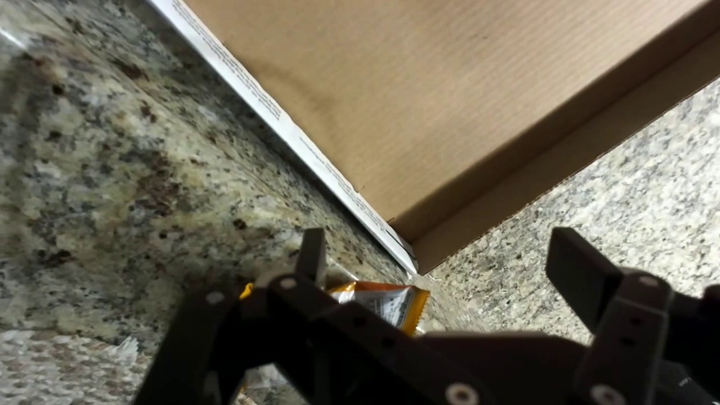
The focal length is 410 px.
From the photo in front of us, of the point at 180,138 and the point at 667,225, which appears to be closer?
the point at 180,138

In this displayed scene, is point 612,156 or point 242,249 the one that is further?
point 612,156

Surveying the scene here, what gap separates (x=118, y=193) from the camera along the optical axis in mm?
193

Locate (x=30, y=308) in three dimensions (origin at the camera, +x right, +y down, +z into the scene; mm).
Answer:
(-174, 55, 216)

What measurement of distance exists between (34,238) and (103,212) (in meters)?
0.04

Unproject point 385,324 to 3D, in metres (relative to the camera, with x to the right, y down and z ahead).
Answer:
(0.005, 0.027, 0.091)

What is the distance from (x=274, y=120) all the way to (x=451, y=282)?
0.26 m

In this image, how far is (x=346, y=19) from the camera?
287mm

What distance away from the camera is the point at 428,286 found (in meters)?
0.39

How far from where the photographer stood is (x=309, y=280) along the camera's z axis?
122 millimetres

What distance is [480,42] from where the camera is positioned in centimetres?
31.1

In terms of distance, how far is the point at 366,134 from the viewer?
33.5 centimetres

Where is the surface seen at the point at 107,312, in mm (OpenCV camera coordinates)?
(-140, 60, 227)

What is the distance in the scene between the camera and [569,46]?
32.4 centimetres

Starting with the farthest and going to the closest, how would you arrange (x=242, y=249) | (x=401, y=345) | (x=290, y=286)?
(x=242, y=249) > (x=290, y=286) > (x=401, y=345)

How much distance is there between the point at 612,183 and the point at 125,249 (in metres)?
0.42

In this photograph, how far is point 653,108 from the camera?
0.33 meters

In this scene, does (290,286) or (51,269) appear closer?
(290,286)

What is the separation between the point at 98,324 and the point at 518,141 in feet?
1.10

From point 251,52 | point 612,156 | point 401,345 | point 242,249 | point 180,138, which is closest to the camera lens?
point 401,345

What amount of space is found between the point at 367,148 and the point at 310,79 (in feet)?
0.24

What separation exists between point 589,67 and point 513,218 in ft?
0.49

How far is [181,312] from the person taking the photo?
101 mm
